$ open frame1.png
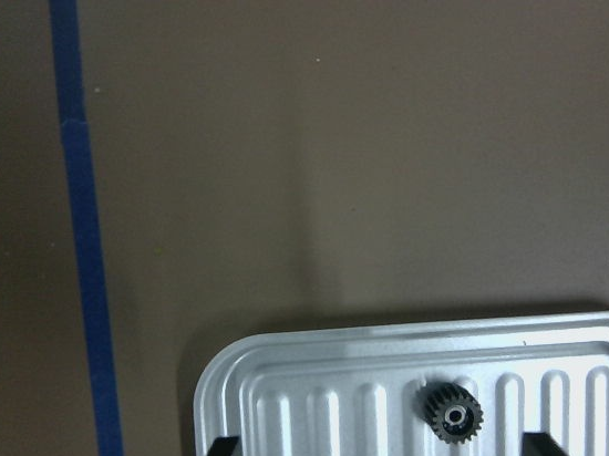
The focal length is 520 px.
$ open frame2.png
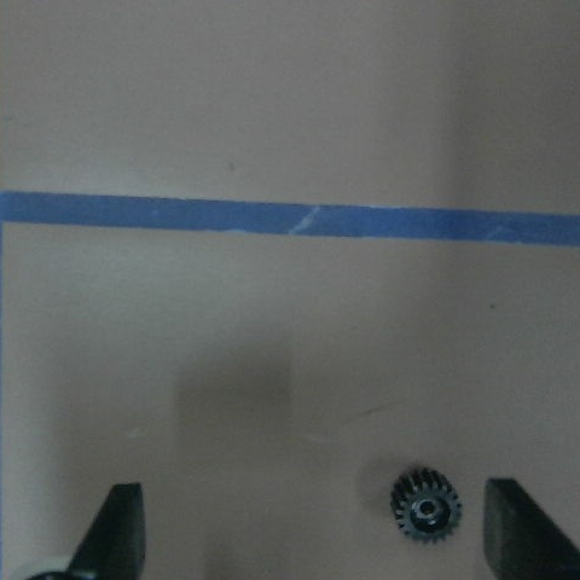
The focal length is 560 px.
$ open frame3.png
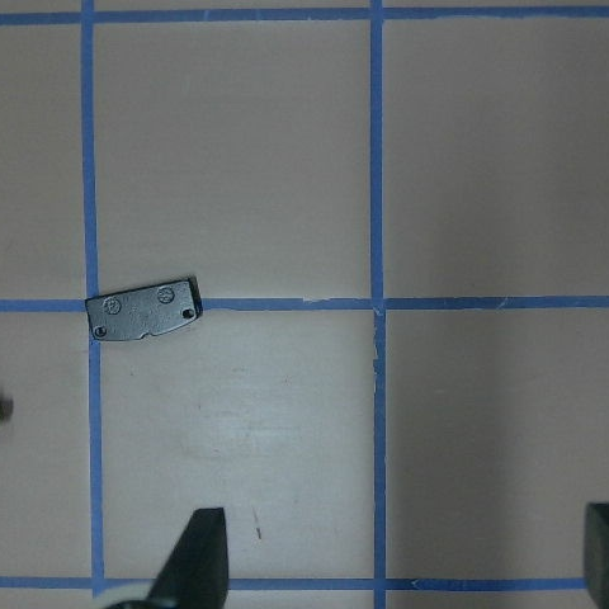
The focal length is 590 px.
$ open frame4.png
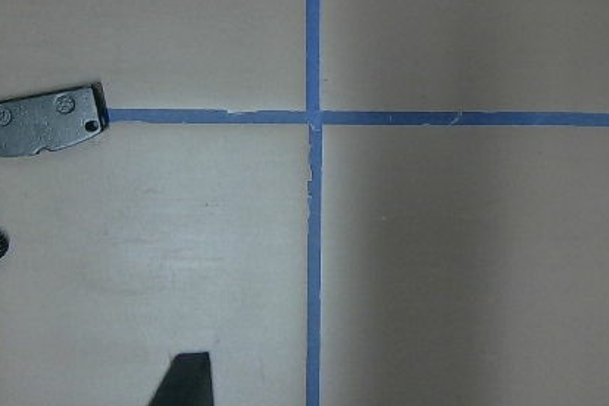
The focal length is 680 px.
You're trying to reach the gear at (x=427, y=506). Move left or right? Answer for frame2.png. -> right
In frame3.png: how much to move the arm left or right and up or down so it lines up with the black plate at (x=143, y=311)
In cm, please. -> left by 19.0, up by 1.7
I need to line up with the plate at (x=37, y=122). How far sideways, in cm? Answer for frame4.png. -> left by 24.4
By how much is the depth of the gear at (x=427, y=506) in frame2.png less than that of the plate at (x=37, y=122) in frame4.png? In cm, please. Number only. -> 29.3
